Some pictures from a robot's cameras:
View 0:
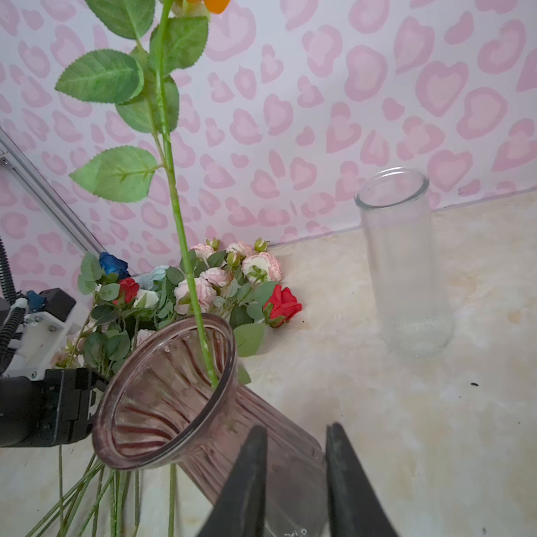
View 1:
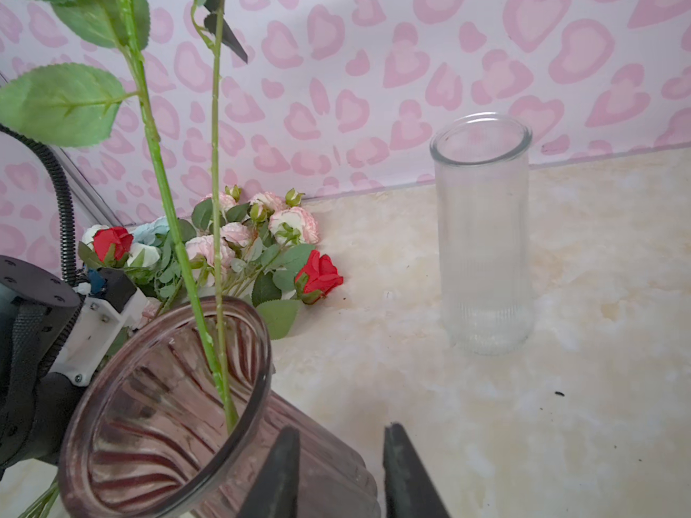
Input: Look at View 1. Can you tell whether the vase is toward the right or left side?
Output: left
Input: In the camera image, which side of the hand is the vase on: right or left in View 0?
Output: left
